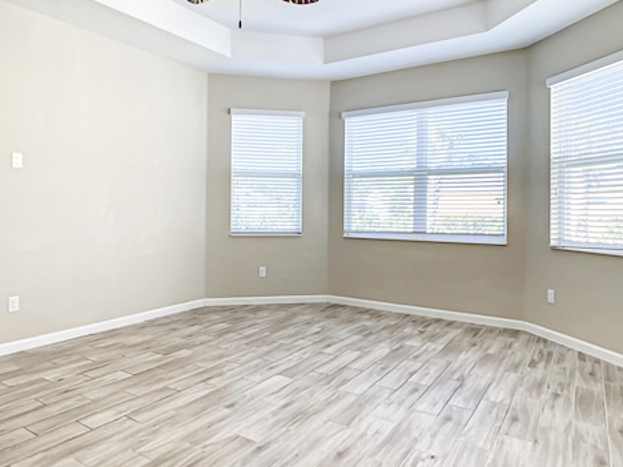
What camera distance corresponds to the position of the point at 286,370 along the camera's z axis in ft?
10.5

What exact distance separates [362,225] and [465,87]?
5.95ft

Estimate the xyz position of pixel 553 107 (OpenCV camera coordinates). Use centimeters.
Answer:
(212, -111, 415)

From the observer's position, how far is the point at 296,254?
5.49 meters

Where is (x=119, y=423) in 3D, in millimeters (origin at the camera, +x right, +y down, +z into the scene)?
(-992, 980, 2322)

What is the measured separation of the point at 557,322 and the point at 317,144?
3.10m

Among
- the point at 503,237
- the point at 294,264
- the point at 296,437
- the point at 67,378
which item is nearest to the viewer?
the point at 296,437

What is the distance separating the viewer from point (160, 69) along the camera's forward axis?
4601mm

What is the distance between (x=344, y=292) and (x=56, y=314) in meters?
3.09

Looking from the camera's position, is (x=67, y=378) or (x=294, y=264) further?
(x=294, y=264)

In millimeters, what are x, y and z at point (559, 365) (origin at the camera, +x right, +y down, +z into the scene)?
(1826, 973, 3512)

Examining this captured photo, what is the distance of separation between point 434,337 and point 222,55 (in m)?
3.39

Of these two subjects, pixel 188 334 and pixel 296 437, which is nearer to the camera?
pixel 296 437

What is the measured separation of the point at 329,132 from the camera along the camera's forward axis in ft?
18.2

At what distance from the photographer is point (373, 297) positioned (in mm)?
5332

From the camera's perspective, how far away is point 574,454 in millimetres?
2186

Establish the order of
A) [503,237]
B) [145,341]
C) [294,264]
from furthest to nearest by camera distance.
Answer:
[294,264], [503,237], [145,341]

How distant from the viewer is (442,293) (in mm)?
4906

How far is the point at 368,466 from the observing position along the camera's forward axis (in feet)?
6.62

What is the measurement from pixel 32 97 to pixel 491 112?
13.6 ft

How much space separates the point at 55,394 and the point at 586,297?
12.9 ft

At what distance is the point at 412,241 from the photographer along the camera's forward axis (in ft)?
16.6

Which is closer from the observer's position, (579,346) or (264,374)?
(264,374)
